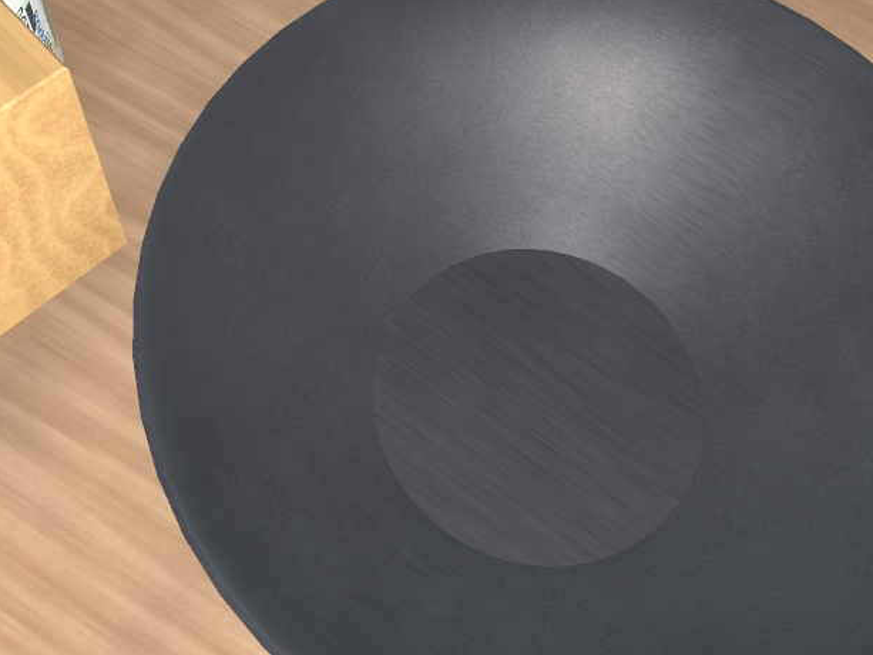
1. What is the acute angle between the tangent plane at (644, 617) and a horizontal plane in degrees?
roughly 37°
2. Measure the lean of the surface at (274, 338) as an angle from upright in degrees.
roughly 48°
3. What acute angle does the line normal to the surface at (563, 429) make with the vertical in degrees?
roughly 0°
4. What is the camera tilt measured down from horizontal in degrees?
roughly 66°
